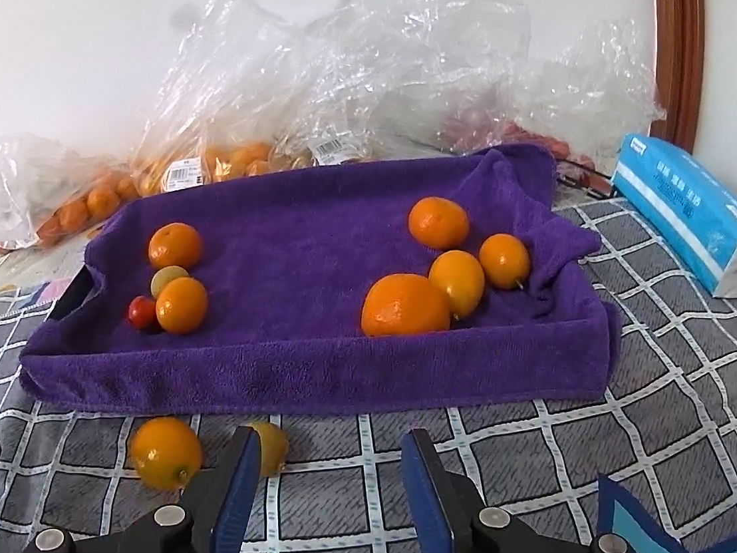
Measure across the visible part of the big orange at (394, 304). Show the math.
Actual span ≈ 4.1 cm
Edge pixels: (363, 306), (449, 302)
Apparent span = √((449 − 363)² + (306 − 302)²) = 86 px
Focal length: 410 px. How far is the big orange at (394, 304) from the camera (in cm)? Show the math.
Depth = focal length × actual span / apparent span = 410 × 4.1 / 86 = 19.5 cm
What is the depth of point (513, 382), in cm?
17.2
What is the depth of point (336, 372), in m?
0.178
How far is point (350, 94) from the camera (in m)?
0.322
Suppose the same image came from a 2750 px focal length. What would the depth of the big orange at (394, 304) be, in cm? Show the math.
Depth = focal length × actual span / apparent span = 2750 × 4.1 / 86 = 131.1 cm
